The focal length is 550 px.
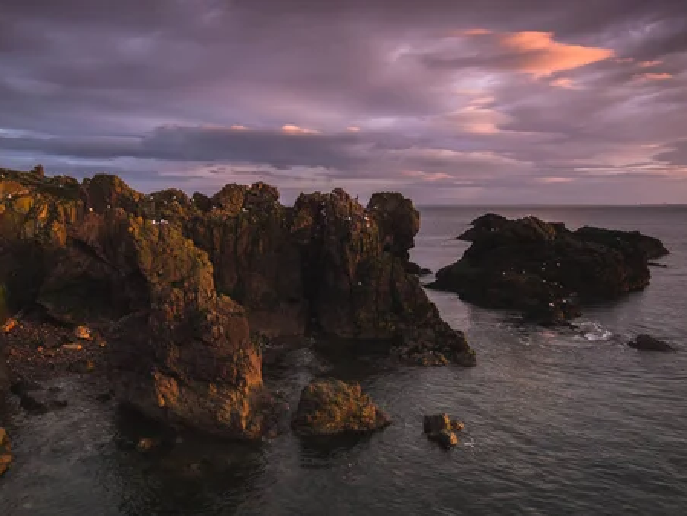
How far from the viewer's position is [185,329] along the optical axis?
1569 inches

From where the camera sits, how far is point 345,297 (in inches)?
2823

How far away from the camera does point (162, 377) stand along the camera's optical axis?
39173mm

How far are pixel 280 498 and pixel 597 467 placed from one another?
69.3ft

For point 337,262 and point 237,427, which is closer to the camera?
point 237,427

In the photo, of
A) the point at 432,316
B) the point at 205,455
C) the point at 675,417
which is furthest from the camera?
the point at 432,316

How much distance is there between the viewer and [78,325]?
6049 centimetres

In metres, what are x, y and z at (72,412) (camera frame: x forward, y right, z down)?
(41.17, -20.98, 11.98)

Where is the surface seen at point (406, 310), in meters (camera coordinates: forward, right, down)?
(69.92, 7.86, 6.61)

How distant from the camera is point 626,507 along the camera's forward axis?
108 feet

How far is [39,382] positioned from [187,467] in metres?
20.8

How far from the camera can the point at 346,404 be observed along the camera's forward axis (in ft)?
135

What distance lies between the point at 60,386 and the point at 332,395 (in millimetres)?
24046

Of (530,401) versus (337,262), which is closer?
(530,401)

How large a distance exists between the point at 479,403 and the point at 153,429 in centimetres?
2688

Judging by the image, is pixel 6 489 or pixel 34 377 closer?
pixel 6 489

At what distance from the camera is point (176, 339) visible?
39.7 metres

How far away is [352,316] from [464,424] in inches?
1133

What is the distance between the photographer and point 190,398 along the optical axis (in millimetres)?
38957

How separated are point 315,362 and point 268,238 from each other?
22.6m

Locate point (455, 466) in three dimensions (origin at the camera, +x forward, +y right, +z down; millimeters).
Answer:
(36574, 7312, 13722)

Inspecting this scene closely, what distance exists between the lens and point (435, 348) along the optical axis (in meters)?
62.0

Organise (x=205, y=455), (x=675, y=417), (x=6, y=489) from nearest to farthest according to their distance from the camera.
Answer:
(x=6, y=489) → (x=205, y=455) → (x=675, y=417)
